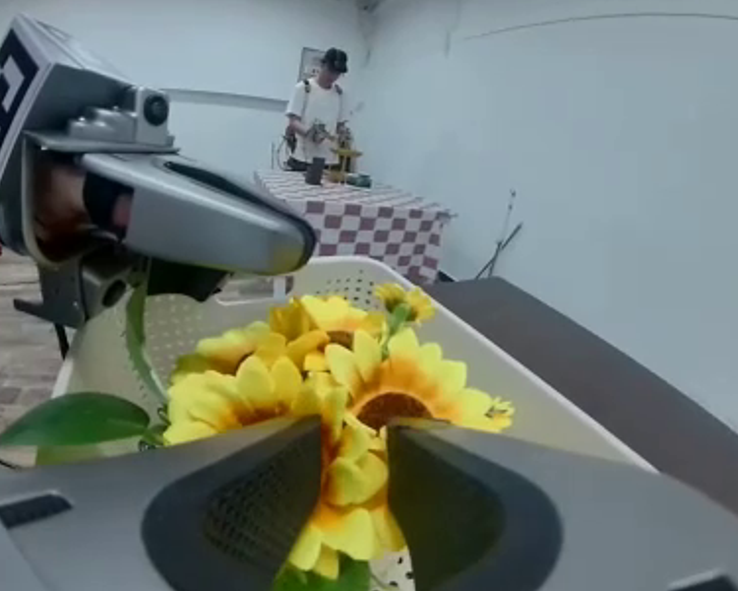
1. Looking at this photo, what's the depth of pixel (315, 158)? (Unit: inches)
56.8 in.
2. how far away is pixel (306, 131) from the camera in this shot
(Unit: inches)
72.3 in.
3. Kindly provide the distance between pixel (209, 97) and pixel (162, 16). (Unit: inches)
44.6 in.
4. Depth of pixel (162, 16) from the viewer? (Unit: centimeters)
203.9 cm.
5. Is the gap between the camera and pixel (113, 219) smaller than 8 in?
Yes.
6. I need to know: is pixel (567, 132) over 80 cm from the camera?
Yes.
